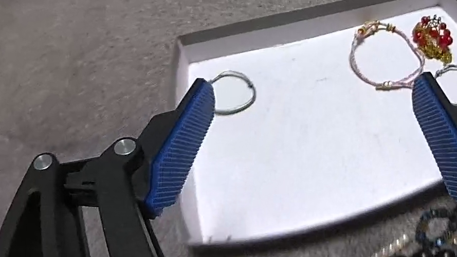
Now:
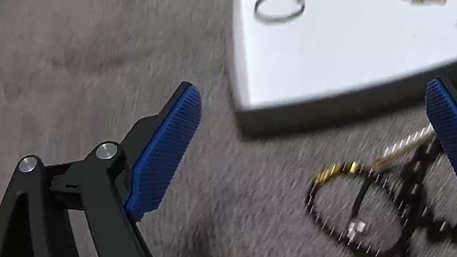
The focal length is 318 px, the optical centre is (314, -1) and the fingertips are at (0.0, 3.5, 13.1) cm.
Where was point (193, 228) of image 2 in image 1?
out of view
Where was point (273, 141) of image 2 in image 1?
out of view
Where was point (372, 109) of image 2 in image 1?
[324, 233]
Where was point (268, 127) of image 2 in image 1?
[216, 250]
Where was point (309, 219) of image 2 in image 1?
out of view
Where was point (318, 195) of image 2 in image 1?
out of view
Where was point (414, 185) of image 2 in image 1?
out of view
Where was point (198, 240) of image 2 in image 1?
out of view
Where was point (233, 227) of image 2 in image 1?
out of view
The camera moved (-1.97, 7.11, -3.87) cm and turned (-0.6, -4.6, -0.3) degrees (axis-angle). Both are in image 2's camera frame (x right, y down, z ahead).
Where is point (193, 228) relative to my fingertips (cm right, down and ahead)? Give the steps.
Same point in image 1: out of view, so can't triangulate
Depth ≈ 13.2 cm
Right of the camera ≈ -6.7 cm
Down from the camera ≈ 12.7 cm
Offset = (right, down, depth) − fingertips = (-6.7, 12.7, 13.2) − (0.0, 3.5, 13.1) = (-6.7, 9.2, 0.1) cm
Is that point where the fingertips would close? no
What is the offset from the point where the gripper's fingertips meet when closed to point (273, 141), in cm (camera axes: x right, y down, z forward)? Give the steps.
Same point in image 1: out of view, so can't triangulate
Depth ≈ 18.6 cm
Right of the camera ≈ -2.6 cm
Down from the camera ≈ 9.0 cm
Offset = (right, down, depth) − fingertips = (-2.6, 9.0, 18.6) − (0.0, 3.5, 13.1) = (-2.6, 5.5, 5.5) cm
Is that point where the fingertips would close? no
